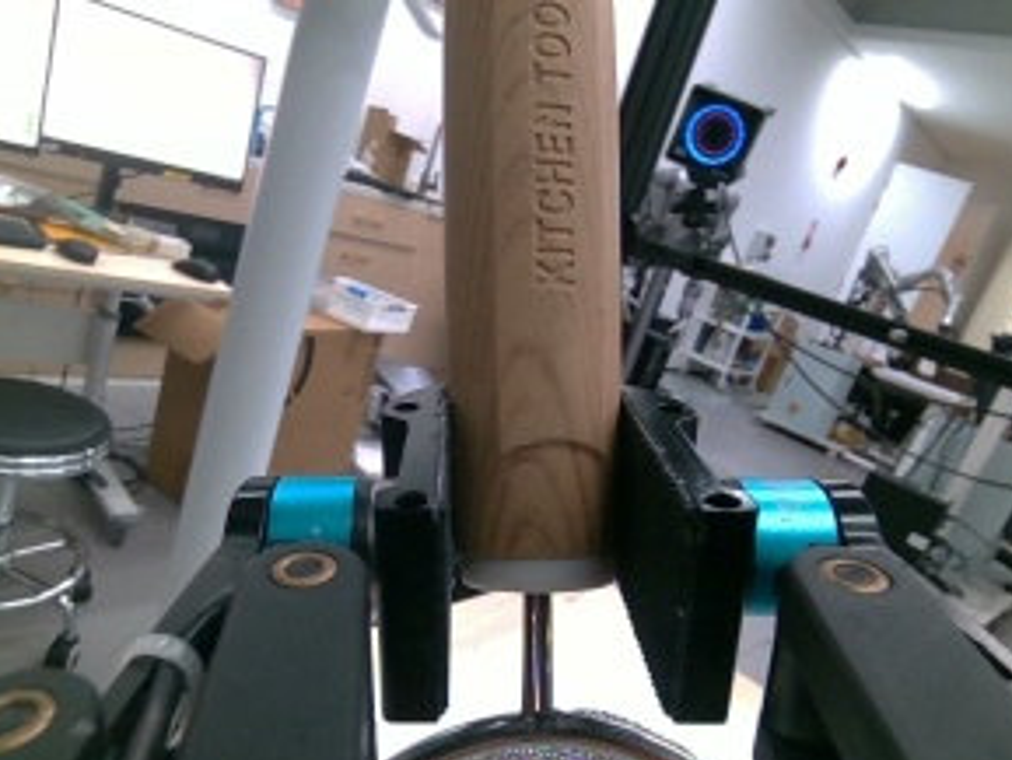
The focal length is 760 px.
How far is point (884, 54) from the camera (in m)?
5.26
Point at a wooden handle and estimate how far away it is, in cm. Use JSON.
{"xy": [527, 47], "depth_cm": 10.1}
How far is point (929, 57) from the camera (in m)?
5.18
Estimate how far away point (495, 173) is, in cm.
9.9
